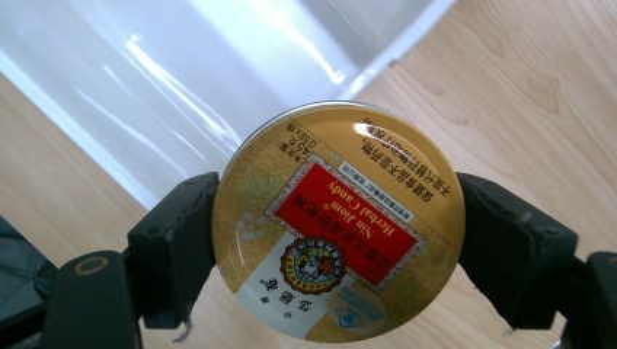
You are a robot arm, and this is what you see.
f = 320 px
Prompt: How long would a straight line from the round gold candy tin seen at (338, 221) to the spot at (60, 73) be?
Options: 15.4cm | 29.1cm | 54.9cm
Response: 29.1cm

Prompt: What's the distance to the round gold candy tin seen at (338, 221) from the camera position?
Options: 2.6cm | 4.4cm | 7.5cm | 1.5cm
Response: 7.5cm

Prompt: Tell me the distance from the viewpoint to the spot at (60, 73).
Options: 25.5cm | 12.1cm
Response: 25.5cm

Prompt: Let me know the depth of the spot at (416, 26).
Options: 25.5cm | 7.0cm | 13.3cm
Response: 13.3cm

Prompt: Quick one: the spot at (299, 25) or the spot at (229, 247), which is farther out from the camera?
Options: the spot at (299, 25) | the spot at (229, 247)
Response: the spot at (299, 25)

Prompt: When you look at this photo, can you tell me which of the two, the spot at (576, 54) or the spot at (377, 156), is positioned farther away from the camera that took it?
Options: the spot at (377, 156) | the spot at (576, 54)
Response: the spot at (576, 54)

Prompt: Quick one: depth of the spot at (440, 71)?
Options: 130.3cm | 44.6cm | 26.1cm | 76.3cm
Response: 26.1cm

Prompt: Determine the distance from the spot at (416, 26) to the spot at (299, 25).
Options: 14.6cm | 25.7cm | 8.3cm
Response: 14.6cm

